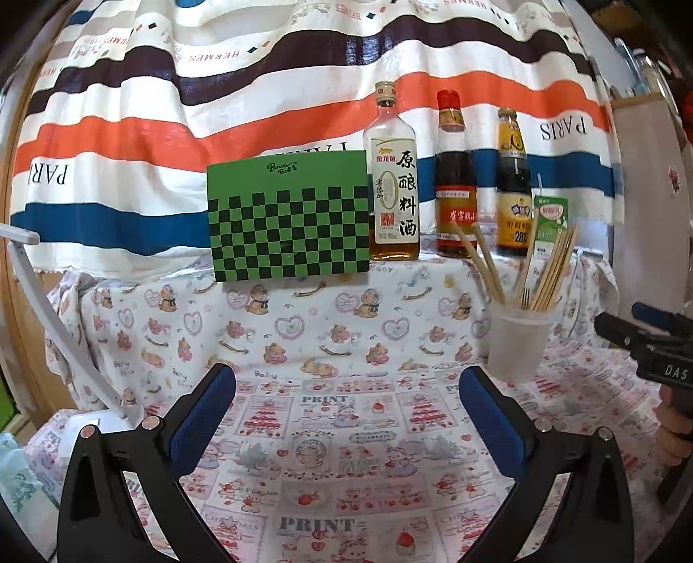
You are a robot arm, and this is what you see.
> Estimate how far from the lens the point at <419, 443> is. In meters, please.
~0.211m
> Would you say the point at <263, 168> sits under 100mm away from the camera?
Nope
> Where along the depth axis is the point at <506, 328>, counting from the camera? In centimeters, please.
~27.2cm
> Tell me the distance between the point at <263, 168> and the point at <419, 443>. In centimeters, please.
~31.0cm
